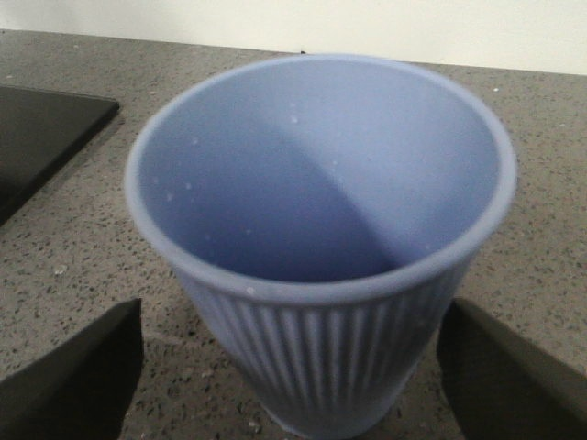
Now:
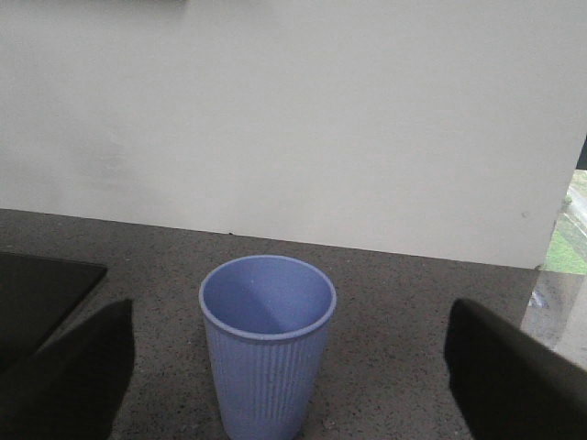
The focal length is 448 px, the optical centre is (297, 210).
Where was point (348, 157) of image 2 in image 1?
out of view
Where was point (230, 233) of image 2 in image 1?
[303, 51]
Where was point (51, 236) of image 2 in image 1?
[62, 61]
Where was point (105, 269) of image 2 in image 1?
[117, 105]
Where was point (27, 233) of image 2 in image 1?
[35, 59]
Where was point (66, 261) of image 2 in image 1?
[68, 95]
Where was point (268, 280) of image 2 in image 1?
[331, 113]
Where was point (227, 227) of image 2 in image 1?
[297, 42]
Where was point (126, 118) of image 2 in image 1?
out of view
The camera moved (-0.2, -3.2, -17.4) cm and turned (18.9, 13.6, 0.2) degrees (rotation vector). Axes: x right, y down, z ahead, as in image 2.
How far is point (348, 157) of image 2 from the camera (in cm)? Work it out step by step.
Match in image 1: out of view, so can't triangulate
Estimated depth ≈ 49.2 cm
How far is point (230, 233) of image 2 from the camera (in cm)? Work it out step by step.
Match in image 1: (303, 51)
Lens distortion: small
With the camera's turn undone = (303, 51) rotated by (-18.9, -13.6, -0.2) degrees = (197, 204)
Parallax in x = 197 - 230 = -33 px
Pixels from centre = 197 - 297 = -100 px
Depth = (focal length × move right - pixels from centre × move ahead) / parallax = (448 × (-0.2) - (-100) × (-17.4)) / (-33) = (-89.6 - 1740) / (-33) = -1829.6 / (-33) = 55.4 cm
